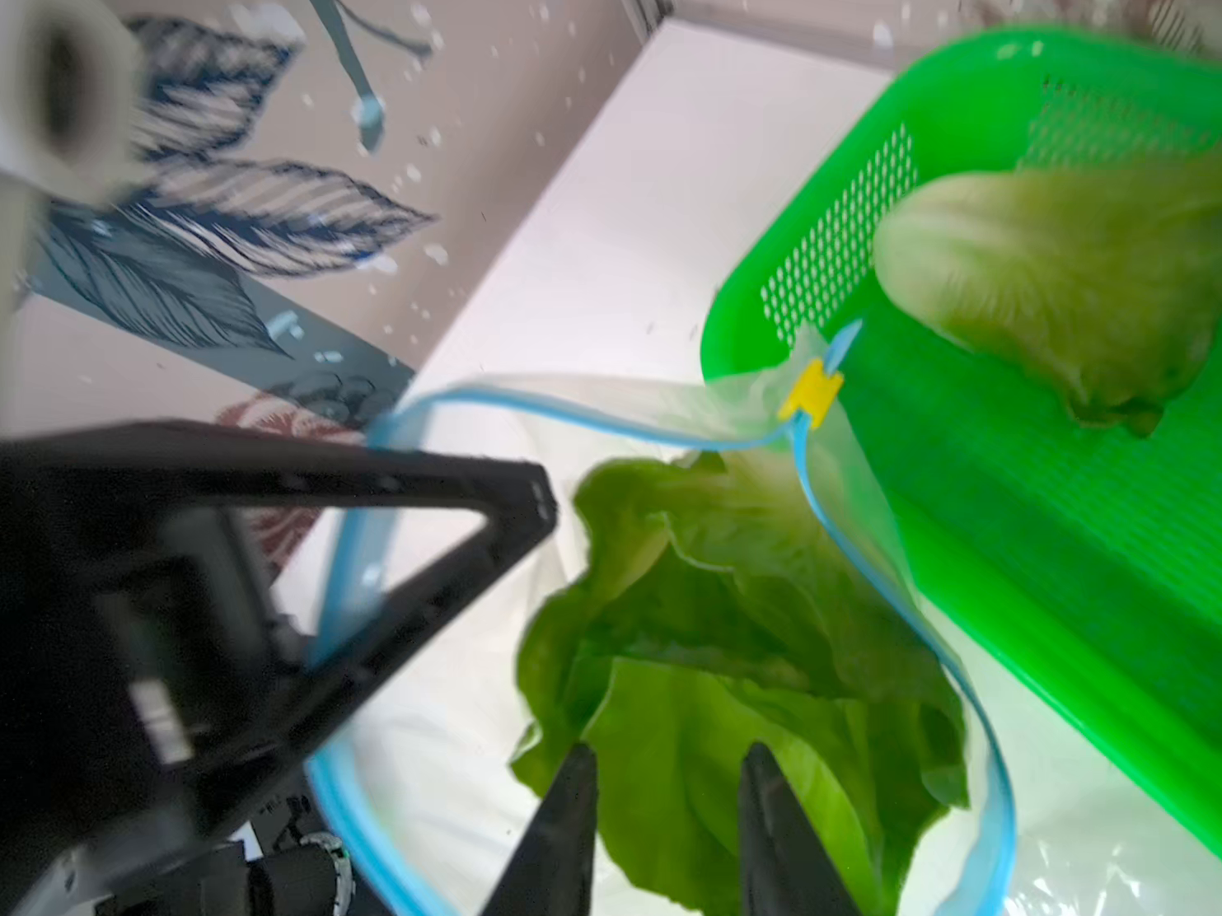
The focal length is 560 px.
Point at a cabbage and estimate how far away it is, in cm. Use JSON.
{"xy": [1083, 272], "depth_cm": 26.5}
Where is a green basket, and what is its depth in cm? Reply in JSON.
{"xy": [1204, 577], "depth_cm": 28.6}
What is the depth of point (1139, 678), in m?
0.28
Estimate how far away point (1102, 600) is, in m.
0.30
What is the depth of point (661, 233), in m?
0.49
